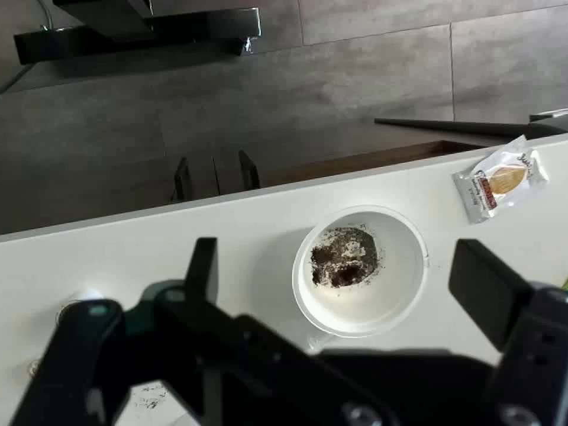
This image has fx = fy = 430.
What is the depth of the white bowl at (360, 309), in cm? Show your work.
Physical span ~ 15.2 cm
Edges: (329, 332), (390, 209)
Span in pixels = sqrt((390 - 329)**2 + (332 - 209)**2) = 137 px
Distance from the camera = focal length * physical span / span in pixels = 430 * 15.2 / 137 = 47.7 cm
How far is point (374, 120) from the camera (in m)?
1.465
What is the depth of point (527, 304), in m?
0.117
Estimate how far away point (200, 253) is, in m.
0.142
